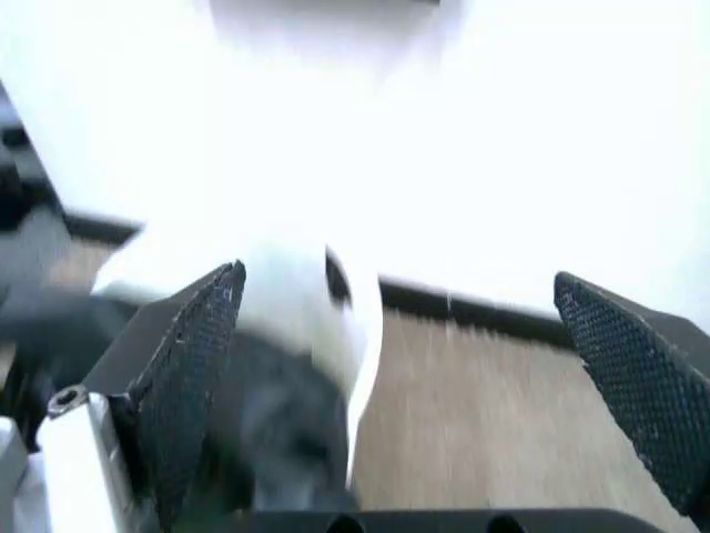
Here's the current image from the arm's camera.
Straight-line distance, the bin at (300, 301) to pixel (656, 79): 0.431 metres.
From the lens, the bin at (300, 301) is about 0.427 metres away.
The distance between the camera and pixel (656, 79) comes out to 0.384 metres.
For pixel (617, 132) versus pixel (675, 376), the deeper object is pixel (617, 132).
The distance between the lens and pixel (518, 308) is 0.589 metres.
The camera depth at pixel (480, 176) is 0.489 metres.
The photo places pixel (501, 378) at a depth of 0.585 metres.
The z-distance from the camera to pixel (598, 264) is 0.514 metres.
